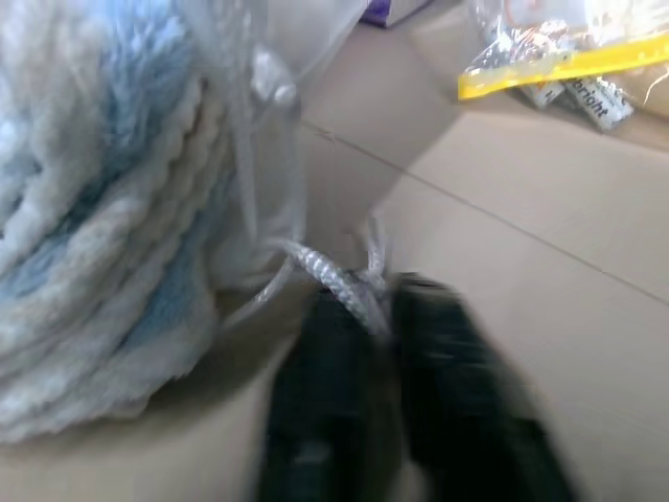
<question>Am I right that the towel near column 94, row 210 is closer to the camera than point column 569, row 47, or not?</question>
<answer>yes</answer>
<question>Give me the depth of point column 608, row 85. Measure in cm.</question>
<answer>Depth: 16.3 cm.</answer>
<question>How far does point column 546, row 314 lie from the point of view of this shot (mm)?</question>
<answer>That's 107 mm.</answer>
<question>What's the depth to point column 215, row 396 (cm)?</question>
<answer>8.1 cm from the camera.</answer>
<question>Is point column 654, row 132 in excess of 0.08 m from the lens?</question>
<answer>yes</answer>
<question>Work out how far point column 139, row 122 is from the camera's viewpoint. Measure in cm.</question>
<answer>Around 5.9 cm.</answer>
